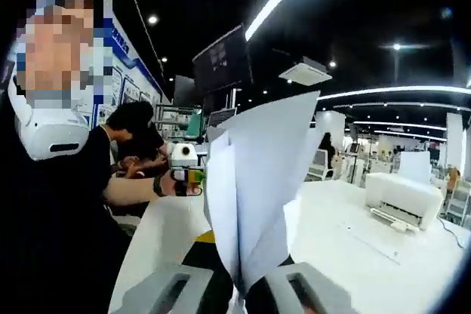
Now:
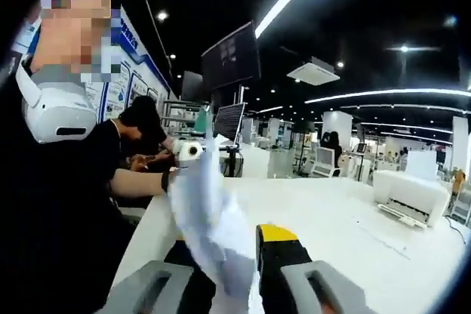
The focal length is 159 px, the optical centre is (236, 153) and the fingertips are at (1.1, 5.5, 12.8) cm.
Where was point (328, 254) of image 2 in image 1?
[318, 261]
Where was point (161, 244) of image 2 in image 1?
[158, 253]
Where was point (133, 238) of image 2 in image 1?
[131, 246]
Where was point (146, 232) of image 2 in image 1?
[143, 240]
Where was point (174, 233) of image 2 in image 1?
[171, 241]
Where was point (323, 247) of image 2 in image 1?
[313, 255]
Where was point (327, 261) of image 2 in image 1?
[311, 263]
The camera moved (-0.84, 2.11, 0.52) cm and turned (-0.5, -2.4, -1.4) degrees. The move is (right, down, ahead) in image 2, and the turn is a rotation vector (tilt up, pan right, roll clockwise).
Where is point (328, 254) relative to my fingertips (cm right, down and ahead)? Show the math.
Same point in image 1: (318, 261)
Lens distortion: too large to triangulate
Depth by eye ≈ 23.7 cm
Right of the camera ≈ 18.9 cm
Down from the camera ≈ 20.8 cm
From the fingertips = (right, down, depth) - fingertips = (18.9, 20.8, 23.7) - (1.1, 5.5, 12.8) = (17.8, 15.3, 10.9) cm
If I closed now, would that point be between the fingertips? no
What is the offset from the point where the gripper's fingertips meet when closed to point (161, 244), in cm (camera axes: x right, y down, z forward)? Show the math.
Same point in image 1: (158, 253)
Lens distortion: too large to triangulate
Depth by eye ≈ 24.2 cm
Right of the camera ≈ -14.3 cm
Down from the camera ≈ 17.4 cm
From the fingertips = (right, down, depth) - fingertips = (-14.3, 17.4, 24.2) - (1.1, 5.5, 12.8) = (-15.4, 11.9, 11.4) cm
If I closed now, would that point be between the fingertips? no
